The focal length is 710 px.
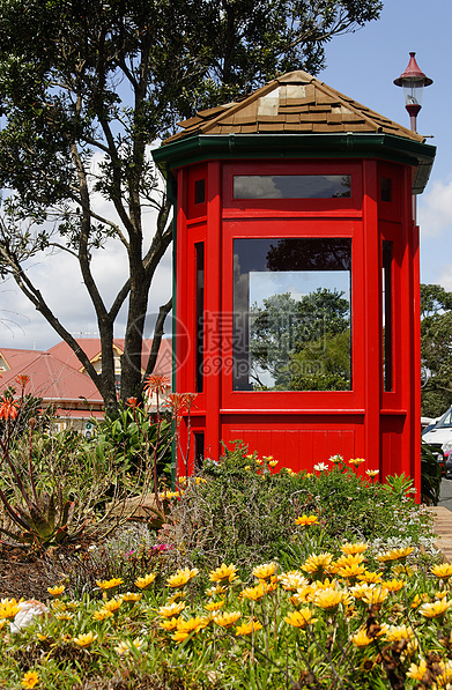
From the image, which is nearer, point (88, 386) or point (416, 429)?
point (416, 429)

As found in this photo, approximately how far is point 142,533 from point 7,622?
5.66ft

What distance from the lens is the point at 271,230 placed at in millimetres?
6281

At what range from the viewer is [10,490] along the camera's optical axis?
725cm

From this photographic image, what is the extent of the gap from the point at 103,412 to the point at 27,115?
18.3ft

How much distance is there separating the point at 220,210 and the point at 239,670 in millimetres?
4588

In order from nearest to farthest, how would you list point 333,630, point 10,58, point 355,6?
point 333,630 → point 10,58 → point 355,6

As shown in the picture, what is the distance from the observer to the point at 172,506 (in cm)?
481

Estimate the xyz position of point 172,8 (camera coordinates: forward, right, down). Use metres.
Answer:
(13.13, -0.98, -6.21)

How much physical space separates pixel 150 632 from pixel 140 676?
0.37 metres

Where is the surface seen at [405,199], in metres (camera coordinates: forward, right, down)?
(6.55, 1.65, -1.34)

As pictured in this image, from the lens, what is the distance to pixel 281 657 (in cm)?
232

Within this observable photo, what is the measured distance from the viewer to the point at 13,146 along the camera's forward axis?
1314cm

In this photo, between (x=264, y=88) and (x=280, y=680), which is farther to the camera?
(x=264, y=88)

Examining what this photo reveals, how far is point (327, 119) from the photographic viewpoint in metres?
6.32

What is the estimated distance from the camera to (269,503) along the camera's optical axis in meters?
4.11

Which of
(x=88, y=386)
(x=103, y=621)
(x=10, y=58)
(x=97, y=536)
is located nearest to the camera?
(x=103, y=621)

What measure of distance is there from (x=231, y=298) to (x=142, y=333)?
27.3 ft

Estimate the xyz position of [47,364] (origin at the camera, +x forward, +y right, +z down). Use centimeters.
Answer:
(886, -222, 25)

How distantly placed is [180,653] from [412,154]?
17.2 feet

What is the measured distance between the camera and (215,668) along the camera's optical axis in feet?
7.87

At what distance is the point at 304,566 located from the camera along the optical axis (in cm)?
233

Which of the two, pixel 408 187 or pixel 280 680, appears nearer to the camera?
pixel 280 680
